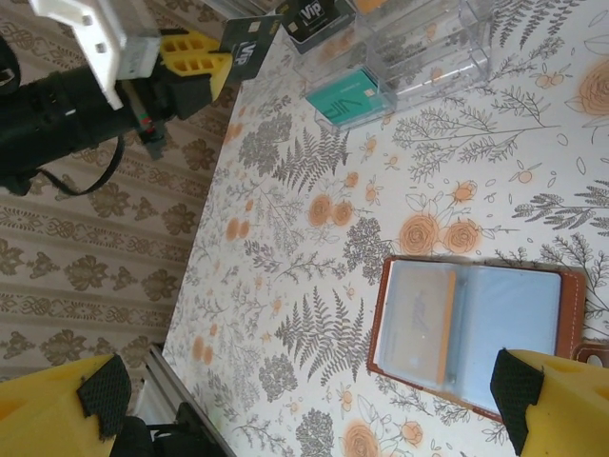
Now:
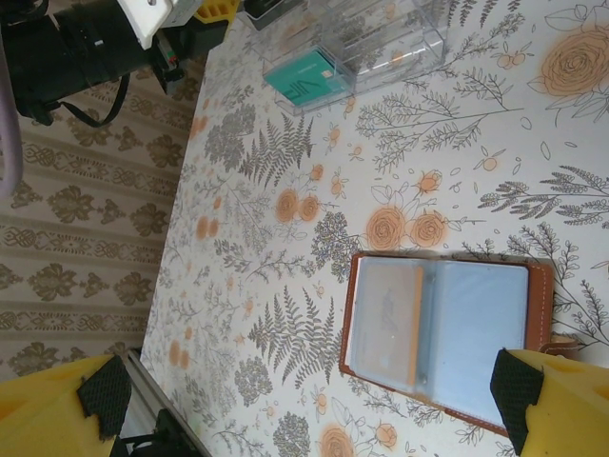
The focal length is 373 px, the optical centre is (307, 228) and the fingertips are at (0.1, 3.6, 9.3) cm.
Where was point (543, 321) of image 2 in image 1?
[575, 326]
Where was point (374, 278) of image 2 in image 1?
[406, 281]
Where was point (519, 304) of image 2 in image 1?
[550, 308]
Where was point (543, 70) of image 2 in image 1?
[581, 91]
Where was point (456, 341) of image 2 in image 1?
[487, 342]
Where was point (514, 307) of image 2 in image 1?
[546, 312]
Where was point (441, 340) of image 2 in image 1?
[471, 341]
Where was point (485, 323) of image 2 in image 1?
[517, 326]
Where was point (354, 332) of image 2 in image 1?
[384, 332]
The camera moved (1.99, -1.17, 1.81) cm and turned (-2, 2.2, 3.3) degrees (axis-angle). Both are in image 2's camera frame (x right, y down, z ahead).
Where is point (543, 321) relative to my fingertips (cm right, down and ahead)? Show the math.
In image 1: (575, 326)
Lens distortion: small
Without the rotation = (575, 326) rotated by (2, -2.2, -3.3) degrees = (557, 295)
Shift in y = 295 − 321 = -26 px
Pixels from centre = 295 − 228 = 67 px
Depth = (focal length × move down − pixels from centre × move ahead) ÷ shift = (373 × (-1.17) − 67 × 1.81) ÷ (-26) = (-436.41 − 121.27) ÷ (-26) = -557.68 ÷ (-26) = 21.4 cm
Right of the camera ≈ 13.8 cm
Down from the camera ≈ 5.4 cm
Offset = (right, down, depth) − fingertips = (13.8, 5.4, 21.4) − (0.1, 3.6, 9.3) = (13.7, 1.8, 12.1) cm
Would the fingertips close on that exact spot? no
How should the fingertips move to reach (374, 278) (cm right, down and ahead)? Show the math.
In image 1: (406, 281)
Lens distortion: small
Without the rotation = (406, 281) rotated by (2, -2.2, -3.3) degrees = (393, 262)
Shift in x = 393 − 374 = 19 px
Pixels from centre = 393 − 307 = 86 px
Depth = (focal length × move right − pixels from centre × move ahead) ÷ shift = (373 × 1.99 − 86 × 1.81) ÷ 19 = (742.27 − 155.66) ÷ 19 = 586.61 ÷ 19 = 30.9 cm
Right of the camera = (x − centre x) × depth ÷ focal length = (374 − 307) × 30.9 ÷ 373 = 5.6 cm
Down from the camera = (y − centre y) × depth ÷ focal length = (278 − 228) × 30.9 ÷ 373 = 4.1 cm
Offset = (right, down, depth) − fingertips = (5.6, 4.1, 30.9) − (0.1, 3.6, 9.3) = (5.5, 0.5, 21.6) cm
Would the fingertips close on that exact spot? no
